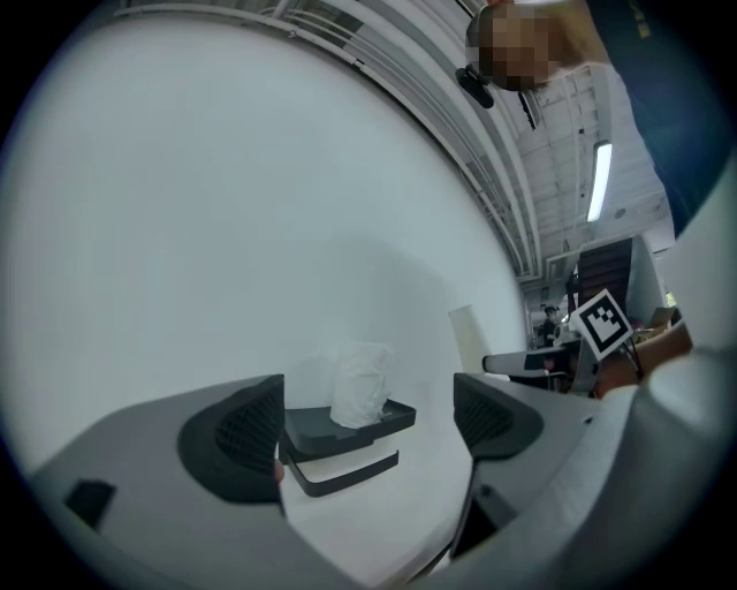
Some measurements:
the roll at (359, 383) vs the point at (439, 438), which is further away the point at (439, 438)
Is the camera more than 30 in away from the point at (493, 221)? yes
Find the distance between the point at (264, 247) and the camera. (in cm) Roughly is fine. 21 cm
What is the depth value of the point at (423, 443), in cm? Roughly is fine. 32 cm
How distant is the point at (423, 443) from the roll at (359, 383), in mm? 317 mm
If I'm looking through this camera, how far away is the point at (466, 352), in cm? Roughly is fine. 23 cm
